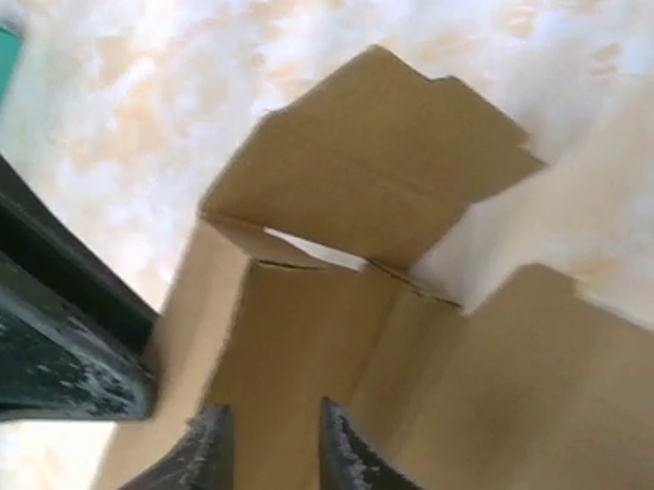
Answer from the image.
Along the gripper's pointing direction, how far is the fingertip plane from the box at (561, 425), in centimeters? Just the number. 1.1
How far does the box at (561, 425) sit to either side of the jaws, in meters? 0.072 to the right
